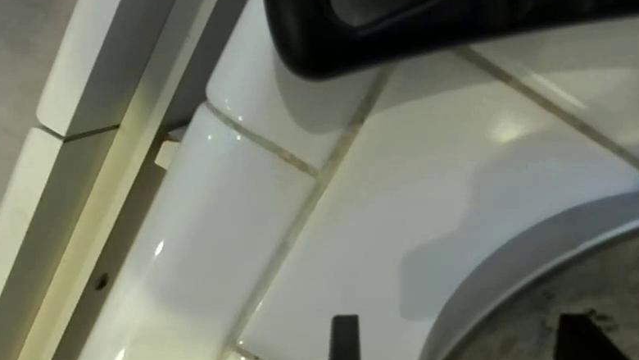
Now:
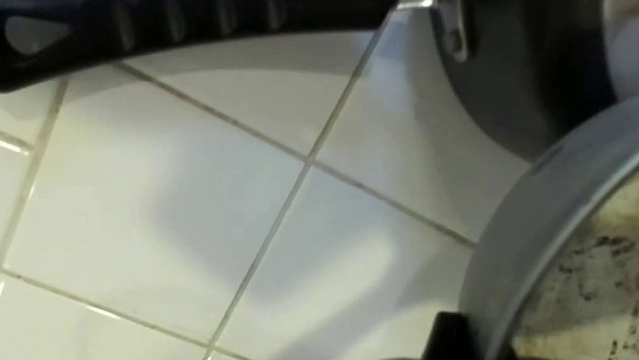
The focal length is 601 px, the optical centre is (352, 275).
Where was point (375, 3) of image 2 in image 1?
out of view
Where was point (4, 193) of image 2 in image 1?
[262, 238]
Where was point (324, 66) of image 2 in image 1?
out of view
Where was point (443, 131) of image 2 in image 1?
out of view
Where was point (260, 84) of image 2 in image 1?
out of view
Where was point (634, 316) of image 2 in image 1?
out of view
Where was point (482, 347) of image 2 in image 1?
on the gripper
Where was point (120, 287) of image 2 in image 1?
out of view
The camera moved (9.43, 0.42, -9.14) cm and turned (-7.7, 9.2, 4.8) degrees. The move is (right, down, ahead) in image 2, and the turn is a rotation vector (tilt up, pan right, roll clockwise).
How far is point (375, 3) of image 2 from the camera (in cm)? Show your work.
In image 1: out of view, so can't triangulate
Depth ≈ 21.9 cm
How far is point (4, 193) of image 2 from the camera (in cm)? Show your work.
In image 1: (262, 238)
Lens distortion: small
With the camera's turn undone = (262, 238) rotated by (7.7, -9.2, -4.8) degrees = (151, 165)
Disparity in x = 151 − 4 = 147 px
Pixels from centre = 151 − 352 = -201 px
Depth = (focal length × move right − pixels from centre × move ahead) ÷ disparity = (601 × 9.43 − (-201) × (-9.14)) ÷ 147 = (5667.43 − 1837.14) ÷ 147 = 3830.29 ÷ 147 = 26.1 cm
